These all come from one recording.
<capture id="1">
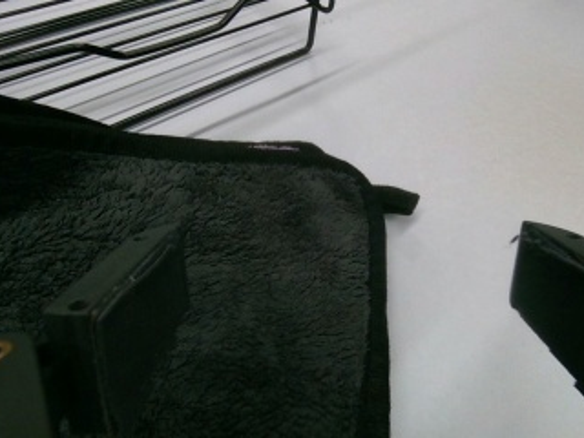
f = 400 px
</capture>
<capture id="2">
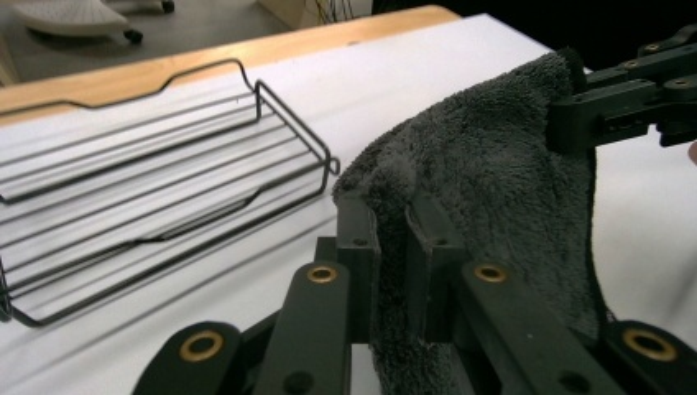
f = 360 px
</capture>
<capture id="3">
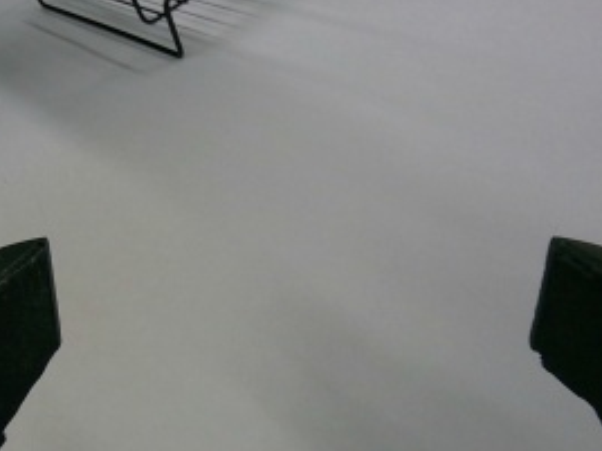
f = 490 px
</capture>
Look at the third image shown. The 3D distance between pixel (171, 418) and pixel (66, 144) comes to 187 millimeters.
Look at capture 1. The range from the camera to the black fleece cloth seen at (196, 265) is 146 millimeters.
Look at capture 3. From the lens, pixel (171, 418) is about 170 millimeters away.
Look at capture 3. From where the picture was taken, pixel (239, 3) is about 371 millimeters away.
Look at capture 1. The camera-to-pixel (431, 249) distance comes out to 174 millimeters.
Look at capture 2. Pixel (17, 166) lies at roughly 272 millimeters from the camera.
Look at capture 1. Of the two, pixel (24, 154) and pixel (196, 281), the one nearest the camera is pixel (196, 281).
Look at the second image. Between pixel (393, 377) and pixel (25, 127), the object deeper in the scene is pixel (25, 127).
